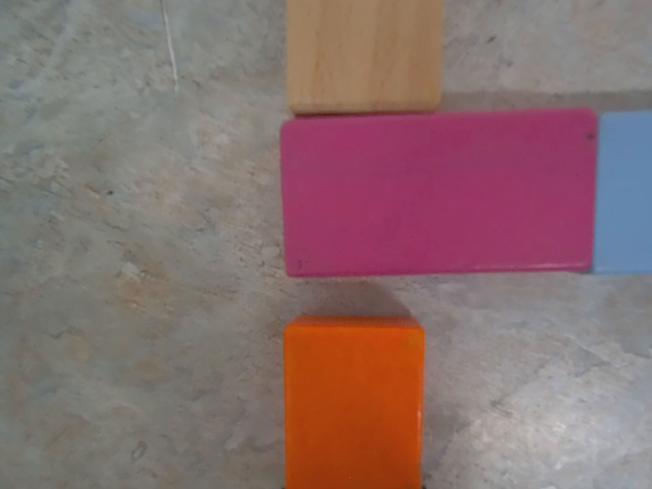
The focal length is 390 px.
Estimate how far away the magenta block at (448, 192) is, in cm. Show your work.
Actual size ≈ 6.4 cm
Endpoints: (283, 196), (594, 189)
Size in the image = √((594 − 283)² + (196 − 189)²) = 311 px
Depth = focal length × actual size ÷ size in the image = 390 × 6.4 ÷ 311 = 8.0 cm
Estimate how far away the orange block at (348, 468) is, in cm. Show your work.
Actual size ≈ 2.8 cm
Endpoints: (286, 468), (420, 468)
Size in the image = 420 − 286 = 134 px
Depth = focal length × actual size ÷ size in the image = 390 × 2.8 ÷ 134 = 8.1 cm
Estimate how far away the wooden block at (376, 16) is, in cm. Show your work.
Actual size ≈ 3.1 cm
Endpoints: (287, 16), (442, 16)
Size in the image = 442 − 287 = 155 px
Depth = focal length × actual size ÷ size in the image = 390 × 3.1 ÷ 155 = 7.8 cm
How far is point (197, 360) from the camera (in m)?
0.090
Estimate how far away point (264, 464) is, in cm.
9.2
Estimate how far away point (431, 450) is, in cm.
9.0
